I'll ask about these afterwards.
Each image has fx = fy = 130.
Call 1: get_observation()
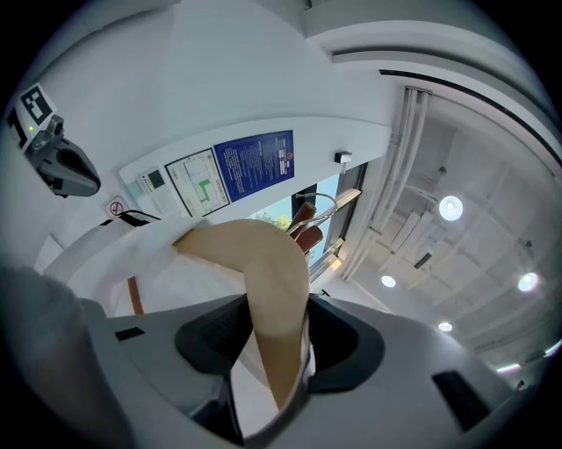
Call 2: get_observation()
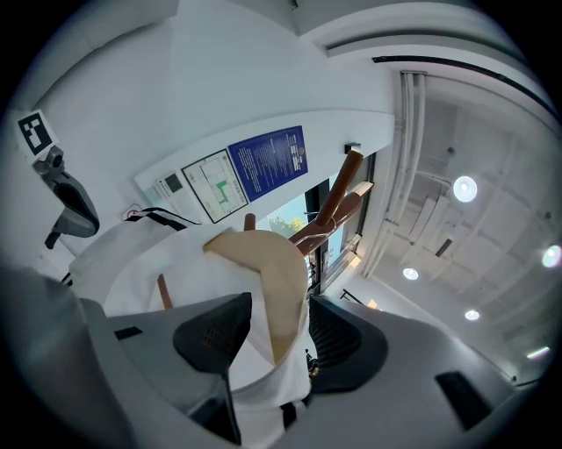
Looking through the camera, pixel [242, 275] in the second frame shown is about 0.09 m away.
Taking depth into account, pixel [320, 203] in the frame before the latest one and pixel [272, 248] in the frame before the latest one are 2.04 m apart.
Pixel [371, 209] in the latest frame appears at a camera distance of 2.98 m.
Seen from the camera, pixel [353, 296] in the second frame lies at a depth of 4.45 m.
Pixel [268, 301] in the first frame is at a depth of 0.09 m.
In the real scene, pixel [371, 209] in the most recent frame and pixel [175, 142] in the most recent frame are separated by 3.73 m, point to point.
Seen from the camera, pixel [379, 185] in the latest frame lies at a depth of 2.47 m.
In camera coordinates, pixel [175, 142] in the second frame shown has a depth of 0.39 m.
